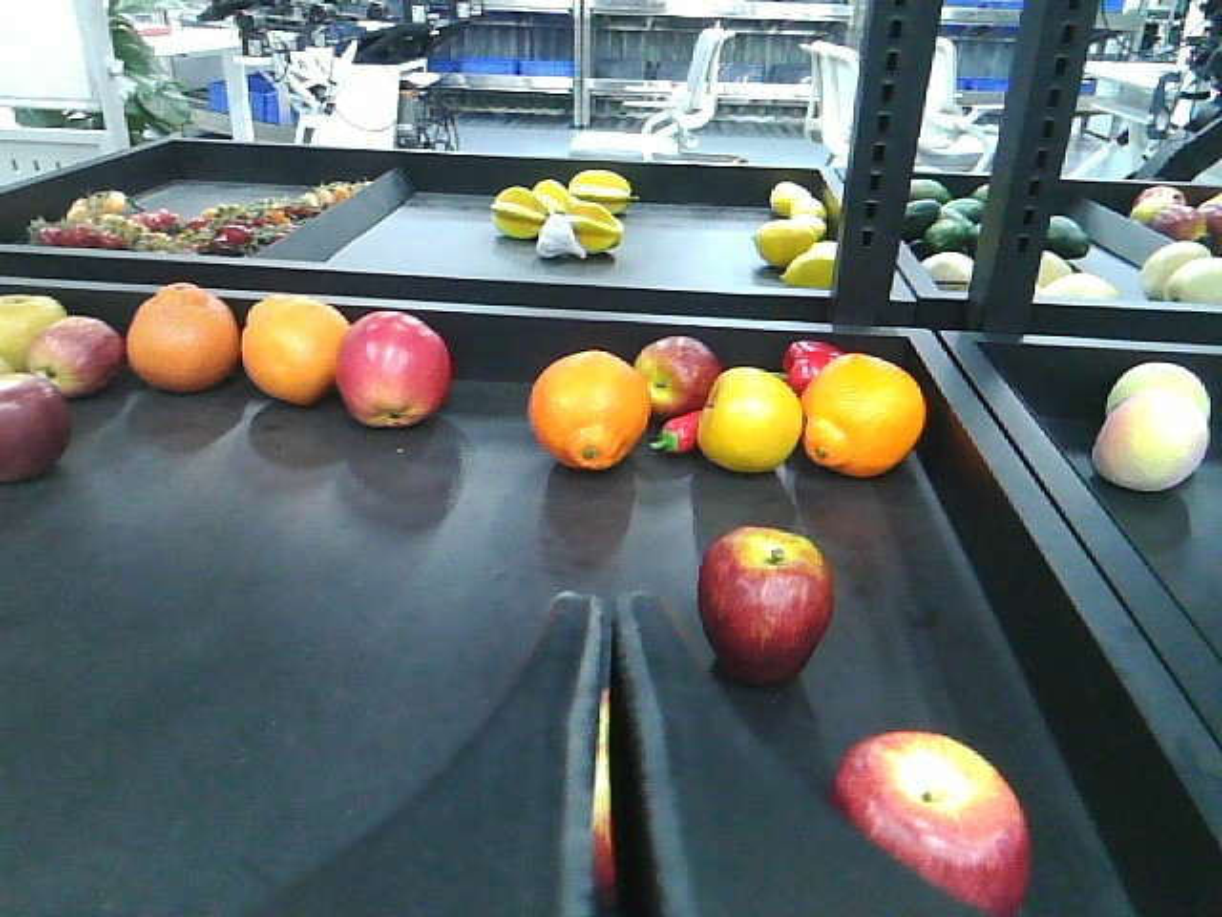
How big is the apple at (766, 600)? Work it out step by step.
True span ≈ 8.5 cm
Edge pixels: (766, 528), (766, 684)
Span in the image = 684 - 528 = 156 px
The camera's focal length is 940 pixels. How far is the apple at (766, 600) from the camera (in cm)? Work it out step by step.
Depth = focal length × true span / span in the image = 940 × 8.5 / 156 = 51.2 cm
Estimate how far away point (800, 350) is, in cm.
83.4
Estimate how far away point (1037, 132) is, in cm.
81.2
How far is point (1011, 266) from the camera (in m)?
0.86
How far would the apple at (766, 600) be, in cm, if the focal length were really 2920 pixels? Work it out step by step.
Depth = focal length × true span / span in the image = 2920 × 8.5 / 156 = 159.1 cm
